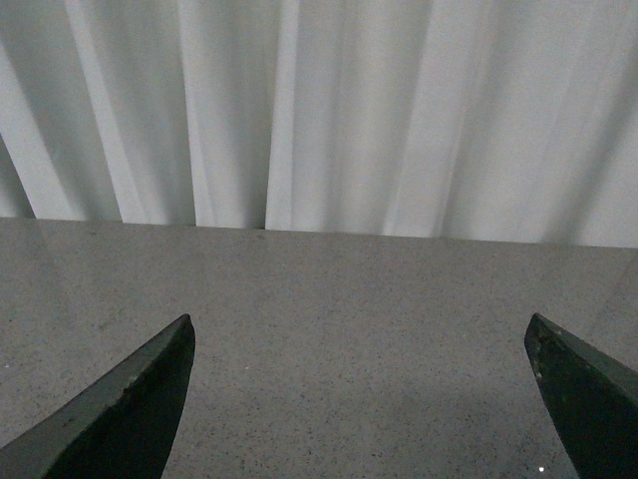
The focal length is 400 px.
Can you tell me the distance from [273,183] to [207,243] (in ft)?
0.489

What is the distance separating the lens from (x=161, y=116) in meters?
0.616

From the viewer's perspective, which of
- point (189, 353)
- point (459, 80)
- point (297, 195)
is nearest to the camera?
point (189, 353)

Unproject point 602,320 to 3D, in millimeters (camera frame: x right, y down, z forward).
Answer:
(368, 98, 511)

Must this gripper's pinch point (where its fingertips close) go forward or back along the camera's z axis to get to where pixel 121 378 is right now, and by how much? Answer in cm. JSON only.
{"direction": "back", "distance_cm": 2.8}

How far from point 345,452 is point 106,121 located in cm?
55.2

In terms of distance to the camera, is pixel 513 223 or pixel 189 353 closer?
pixel 189 353

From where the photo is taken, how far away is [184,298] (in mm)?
532

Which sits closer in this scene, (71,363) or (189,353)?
(189,353)

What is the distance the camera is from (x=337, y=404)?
395mm

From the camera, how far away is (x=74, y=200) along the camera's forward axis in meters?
0.693

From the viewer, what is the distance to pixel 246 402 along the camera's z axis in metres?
0.394

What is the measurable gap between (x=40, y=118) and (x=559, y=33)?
2.436ft

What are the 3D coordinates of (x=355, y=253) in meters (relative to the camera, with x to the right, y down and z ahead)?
(0.059, 0.014, 0.641)

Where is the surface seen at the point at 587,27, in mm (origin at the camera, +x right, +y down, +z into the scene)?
(337, -273, 494)

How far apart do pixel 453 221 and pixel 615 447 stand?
636mm

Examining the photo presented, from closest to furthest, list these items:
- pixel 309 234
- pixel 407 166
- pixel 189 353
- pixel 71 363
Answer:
pixel 189 353, pixel 71 363, pixel 407 166, pixel 309 234

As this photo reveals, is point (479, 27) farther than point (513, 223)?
No

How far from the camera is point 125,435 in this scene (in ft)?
0.230

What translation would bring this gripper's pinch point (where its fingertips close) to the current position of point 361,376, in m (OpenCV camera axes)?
(0.037, 0.119, 0.324)

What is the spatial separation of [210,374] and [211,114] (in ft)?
1.203

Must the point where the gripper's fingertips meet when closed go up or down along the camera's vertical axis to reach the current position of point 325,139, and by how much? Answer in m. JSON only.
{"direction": "up", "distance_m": 0.181}

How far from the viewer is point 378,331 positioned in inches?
19.11

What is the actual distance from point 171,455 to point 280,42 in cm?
48.3

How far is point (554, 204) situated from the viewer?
2.105 ft

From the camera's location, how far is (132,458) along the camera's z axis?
0.073 metres

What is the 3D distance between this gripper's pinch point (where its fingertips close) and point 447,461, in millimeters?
314
